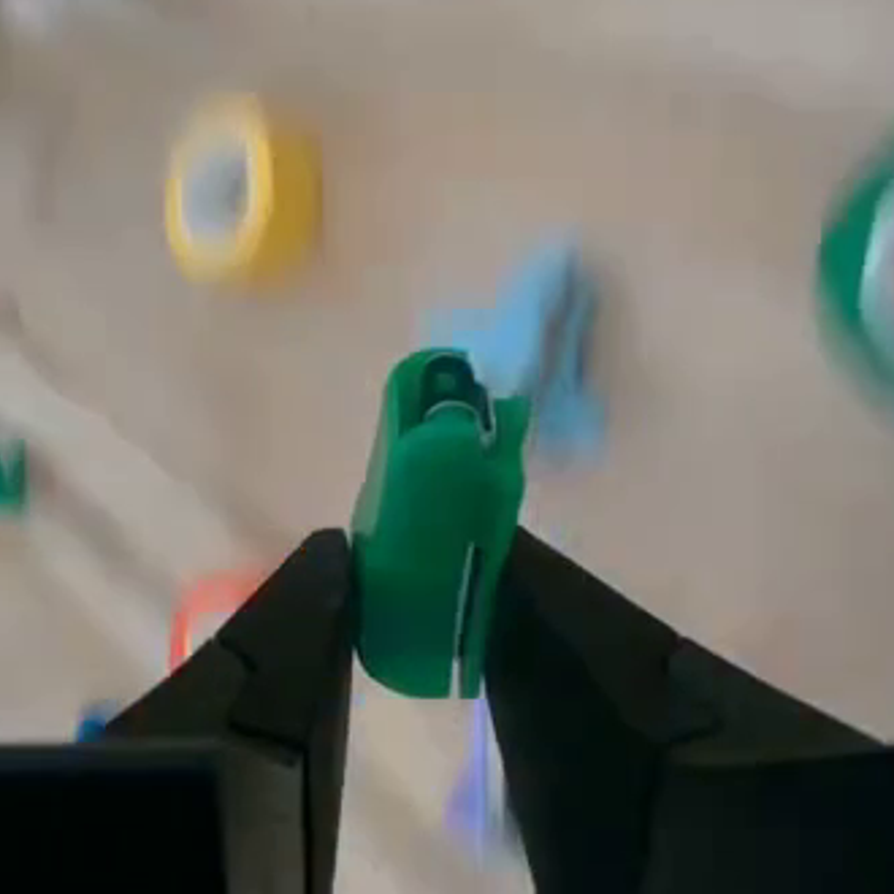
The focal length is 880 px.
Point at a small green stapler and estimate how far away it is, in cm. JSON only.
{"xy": [423, 521], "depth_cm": 8.8}
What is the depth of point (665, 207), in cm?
23.6
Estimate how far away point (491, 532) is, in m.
0.089
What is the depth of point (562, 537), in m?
0.251
